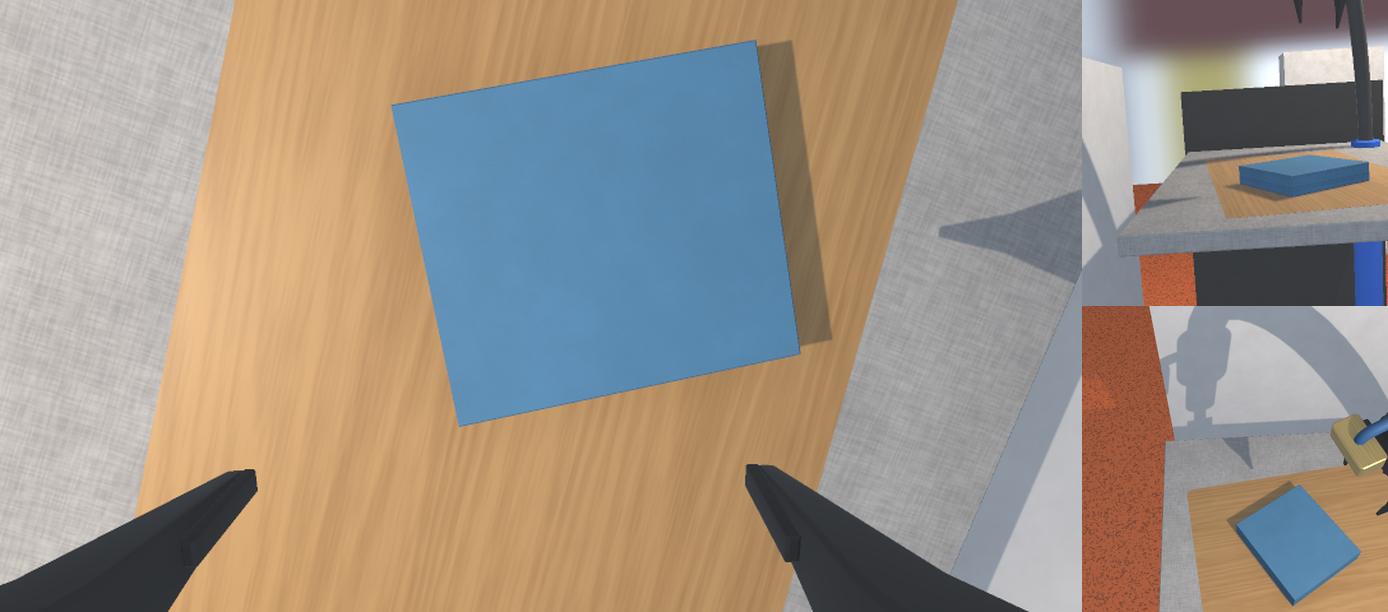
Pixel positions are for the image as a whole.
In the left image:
Relative to the camera, the box at column 600, row 229 sits at a depth of 40.5 cm.
From the viewpoint of this photo, point column 976, row 56 is 45.4 cm away.
In camera coordinates, point column 501, row 33 has a depth of 42.4 cm.
The range from the camera to point column 113, row 181 is 41.3 cm.
The real-world distance between point column 976, row 56 and the box at column 600, row 229 is approximately 25.7 cm.
